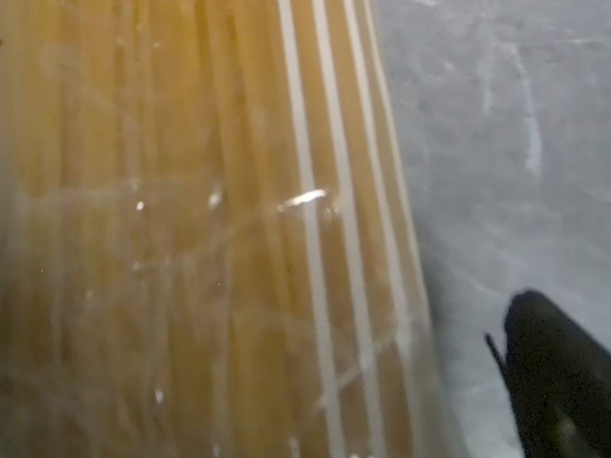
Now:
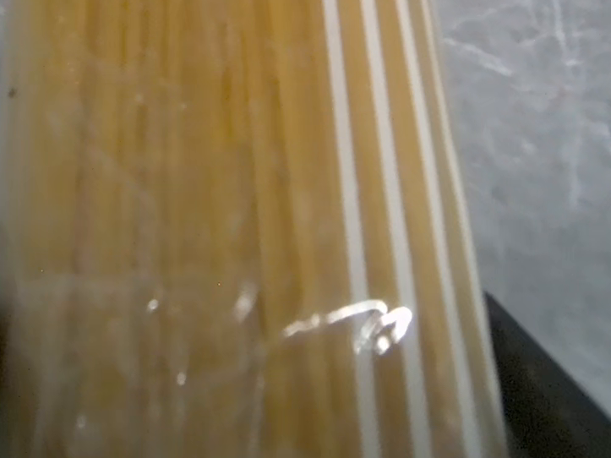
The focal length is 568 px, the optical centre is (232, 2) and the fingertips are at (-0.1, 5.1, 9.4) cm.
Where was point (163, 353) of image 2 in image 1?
[151, 240]
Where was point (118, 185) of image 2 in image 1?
[106, 113]
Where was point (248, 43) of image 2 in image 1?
out of view
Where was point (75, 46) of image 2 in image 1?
out of view
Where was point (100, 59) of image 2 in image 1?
[81, 10]
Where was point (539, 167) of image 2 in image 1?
[458, 83]
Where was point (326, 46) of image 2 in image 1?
out of view
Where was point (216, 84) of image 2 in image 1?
[183, 25]
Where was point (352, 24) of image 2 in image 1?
out of view
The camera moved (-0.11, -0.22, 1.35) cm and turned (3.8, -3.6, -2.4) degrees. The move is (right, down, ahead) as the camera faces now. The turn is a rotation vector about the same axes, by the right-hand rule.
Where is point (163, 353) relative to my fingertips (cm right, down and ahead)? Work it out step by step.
In image 1: (151, 240)
Lens distortion: small
Without the rotation = (151, 240) rotated by (-3.8, 3.6, 2.4) degrees = (174, 281)
Shift in y = 281 - 353 = -72 px
Pixels from centre = 281 - 2 = 279 px
Depth = (focal length * move down - pixels from centre * move ahead) / shift = (568 * (-0.22) - 279 * 1.35) / (-72) = (-124.96 - 376.65) / (-72) = -501.61 / (-72) = 7.0 cm
Right of the camera ≈ -0.8 cm
Down from the camera ≈ 4.0 cm
Offset = (right, down, depth) - fingertips = (-0.8, 4.0, 7.0) - (-0.1, 5.1, 9.4) = (-0.7, -1.1, -2.4) cm
Between the fingers? no
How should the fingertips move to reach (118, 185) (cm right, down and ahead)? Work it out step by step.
In image 1: (106, 113)
Lens distortion: small
Without the rotation = (106, 113) rotated by (-3.8, 3.6, 2.4) degrees = (136, 146)
Shift in y = 146 - 185 = -39 px
Pixels from centre = 146 - 2 = 144 px
Depth = (focal length * move down - pixels from centre * move ahead) / shift = (568 * (-0.22) - 144 * 1.35) / (-39) = (-124.96 - 194.4) / (-39) = -319.36 / (-39) = 8.2 cm
Right of the camera = (x - centre x) * depth / focal length = (118 - 232) * 8.2 / 568 = -1.6 cm
Down from the camera = (y - centre y) * depth / focal length = (185 - 2) * 8.2 / 568 = 2.6 cm
Offset = (right, down, depth) - fingertips = (-1.6, 2.6, 8.2) - (-0.1, 5.1, 9.4) = (-1.5, -2.5, -1.2) cm
Between the fingers? no
